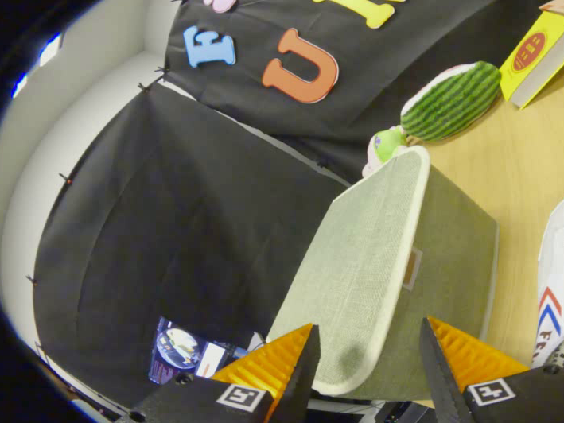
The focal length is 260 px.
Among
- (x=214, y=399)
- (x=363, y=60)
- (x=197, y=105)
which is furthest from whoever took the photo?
(x=197, y=105)

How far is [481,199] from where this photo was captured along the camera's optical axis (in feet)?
1.002

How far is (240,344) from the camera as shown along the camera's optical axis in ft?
3.633

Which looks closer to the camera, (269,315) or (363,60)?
(363,60)

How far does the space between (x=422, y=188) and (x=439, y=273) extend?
0.083m

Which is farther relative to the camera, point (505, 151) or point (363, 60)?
point (363, 60)

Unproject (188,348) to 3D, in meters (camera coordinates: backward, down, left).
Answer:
(-0.900, 0.616, 0.442)

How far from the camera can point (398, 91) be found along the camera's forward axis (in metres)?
0.728

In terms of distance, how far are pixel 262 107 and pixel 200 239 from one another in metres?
0.749

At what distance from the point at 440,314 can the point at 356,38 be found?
89.6cm

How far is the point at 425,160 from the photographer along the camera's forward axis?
0.664 ft

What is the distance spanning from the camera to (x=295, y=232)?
3.844 feet

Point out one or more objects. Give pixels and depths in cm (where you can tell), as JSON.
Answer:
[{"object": "yellow book", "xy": [543, 54]}, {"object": "striped watermelon plush", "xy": [450, 100], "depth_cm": 41.2}, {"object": "green fabric storage box", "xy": [458, 256], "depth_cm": 19.2}]

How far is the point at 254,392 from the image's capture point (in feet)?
0.217

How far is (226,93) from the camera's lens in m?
1.220

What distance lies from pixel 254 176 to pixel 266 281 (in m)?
0.546

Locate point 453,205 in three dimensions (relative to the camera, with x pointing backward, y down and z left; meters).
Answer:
(-0.207, -0.009, -0.158)

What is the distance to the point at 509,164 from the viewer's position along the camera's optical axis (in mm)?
278
